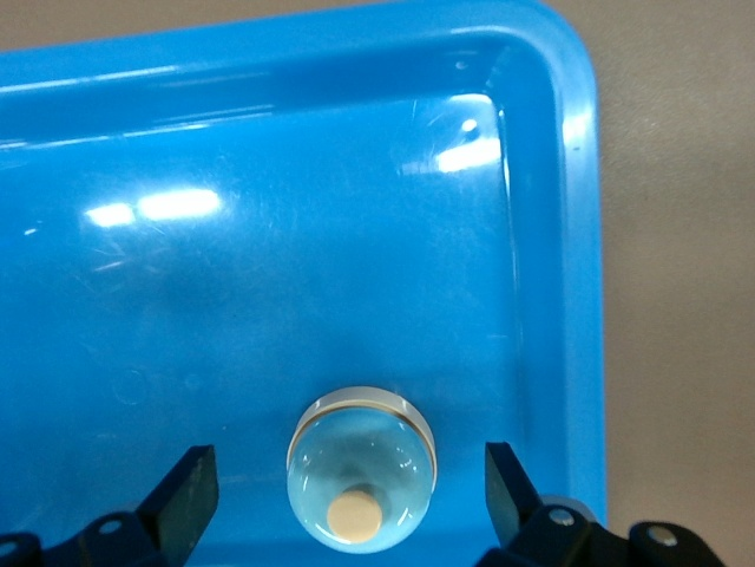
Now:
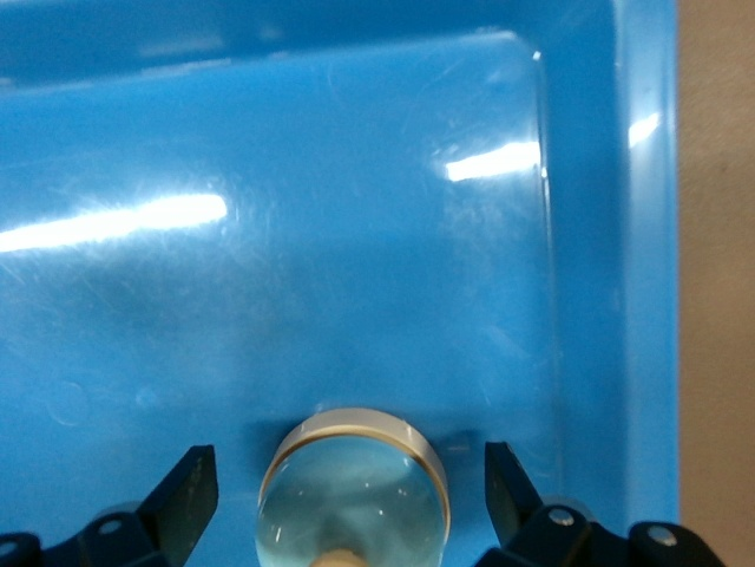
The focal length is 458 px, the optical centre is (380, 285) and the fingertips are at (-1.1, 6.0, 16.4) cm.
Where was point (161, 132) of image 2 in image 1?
[196, 164]
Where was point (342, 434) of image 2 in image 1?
[350, 406]
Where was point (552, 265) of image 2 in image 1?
[515, 274]
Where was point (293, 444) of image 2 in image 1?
[310, 417]
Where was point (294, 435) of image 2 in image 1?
[311, 410]
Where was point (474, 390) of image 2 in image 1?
[455, 370]
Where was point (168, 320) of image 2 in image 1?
[211, 320]
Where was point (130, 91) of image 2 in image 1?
[174, 136]
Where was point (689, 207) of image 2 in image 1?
[620, 226]
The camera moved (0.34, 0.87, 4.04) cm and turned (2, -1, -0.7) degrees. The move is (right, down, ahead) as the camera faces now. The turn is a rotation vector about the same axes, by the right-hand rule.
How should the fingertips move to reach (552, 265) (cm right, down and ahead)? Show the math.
Same point in image 1: (515, 274)
Lens distortion: small
With the camera's turn undone = (515, 274) rotated by (-2, 1, 0.7) degrees = (524, 292)
Parallax in x = 524 − 552 = -28 px
Pixels from centre = 524 − 380 = 144 px
Depth = (focal length × move right − pixels from centre × move ahead) ÷ parallax = (458 × 0.34 − 144 × 4.04) ÷ (-28) = (155.72 − 581.76) ÷ (-28) = -426.04 ÷ (-28) = 15.2 cm
Right of the camera = (x − centre x) × depth ÷ focal length = (552 − 380) × 15.2 ÷ 458 = 5.7 cm
Down from the camera = (y − centre y) × depth ÷ focal length = (265 − 285) × 15.2 ÷ 458 = -0.7 cm
Offset = (right, down, depth) − fingertips = (5.7, -0.7, 15.2) − (-1.1, 6.0, 16.4) = (6.8, -6.7, -1.2) cm
Is that point where the fingertips would close? no
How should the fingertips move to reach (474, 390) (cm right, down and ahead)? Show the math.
Same point in image 1: (455, 370)
Lens distortion: small
With the camera's turn undone = (455, 370) rotated by (-2, 1, 0.7) degrees = (463, 388)
Parallax in x = 463 − 474 = -11 px
Pixels from centre = 463 − 380 = 83 px
Depth = (focal length × move right − pixels from centre × move ahead) ÷ parallax = (458 × 0.34 − 83 × 4.04) ÷ (-11) = (155.72 − 335.32) ÷ (-11) = -179.6 ÷ (-11) = 16.3 cm
Right of the camera = (x − centre x) × depth ÷ focal length = (474 − 380) × 16.3 ÷ 458 = 3.3 cm
Down from the camera = (y − centre y) × depth ÷ focal length = (390 − 285) × 16.3 ÷ 458 = 3.7 cm
Offset = (right, down, depth) − fingertips = (3.3, 3.7, 16.3) − (-1.1, 6.0, 16.4) = (4.4, -2.3, -0.1) cm
Is that point where the fingertips would close? no
